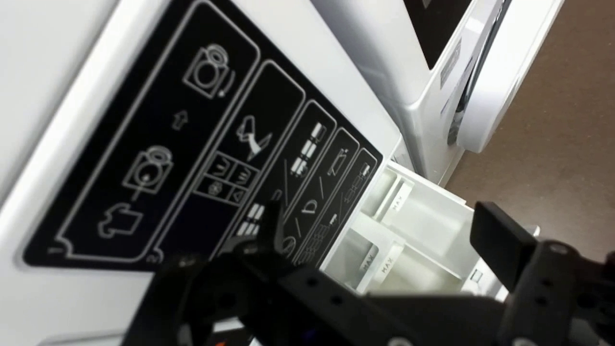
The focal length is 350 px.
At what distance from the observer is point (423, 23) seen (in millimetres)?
235

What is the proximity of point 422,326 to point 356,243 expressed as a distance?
23.7 cm

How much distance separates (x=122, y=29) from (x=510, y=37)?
42.8 cm

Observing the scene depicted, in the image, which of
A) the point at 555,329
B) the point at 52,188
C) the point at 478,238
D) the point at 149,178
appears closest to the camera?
the point at 555,329

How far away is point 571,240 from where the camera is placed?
1.006 metres

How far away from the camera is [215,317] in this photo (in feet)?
0.367

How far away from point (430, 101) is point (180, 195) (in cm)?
25.1

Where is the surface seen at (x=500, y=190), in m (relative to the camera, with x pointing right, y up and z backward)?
(0.592, -0.049, -1.092)

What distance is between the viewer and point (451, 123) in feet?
1.733

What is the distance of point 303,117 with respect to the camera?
0.178 m

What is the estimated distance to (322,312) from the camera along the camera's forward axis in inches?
3.18

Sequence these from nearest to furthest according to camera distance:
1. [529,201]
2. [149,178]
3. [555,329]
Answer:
1. [555,329]
2. [149,178]
3. [529,201]

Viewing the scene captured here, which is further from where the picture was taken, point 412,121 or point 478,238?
point 412,121

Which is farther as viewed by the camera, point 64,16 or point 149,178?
point 149,178

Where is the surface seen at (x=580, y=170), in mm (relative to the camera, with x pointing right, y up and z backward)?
(792, 12, -1031)

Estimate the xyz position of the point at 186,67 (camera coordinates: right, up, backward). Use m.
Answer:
(-0.042, 0.036, -0.120)

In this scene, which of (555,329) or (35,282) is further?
(35,282)

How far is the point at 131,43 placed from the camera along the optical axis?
10.4cm

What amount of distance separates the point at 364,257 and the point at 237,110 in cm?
21.4

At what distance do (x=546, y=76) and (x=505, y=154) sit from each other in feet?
0.912

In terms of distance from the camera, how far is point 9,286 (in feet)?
0.360

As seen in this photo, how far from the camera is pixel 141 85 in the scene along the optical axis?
0.367 ft

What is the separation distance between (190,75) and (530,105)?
4.089 ft
